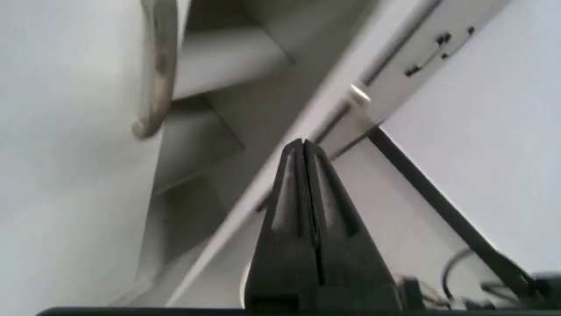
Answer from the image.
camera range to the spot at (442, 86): 104.1 cm
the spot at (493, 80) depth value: 93.8 cm
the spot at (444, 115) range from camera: 106.9 cm
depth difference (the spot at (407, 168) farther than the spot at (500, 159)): 18.1 cm
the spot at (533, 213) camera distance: 97.9 cm
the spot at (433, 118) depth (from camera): 110.0 cm
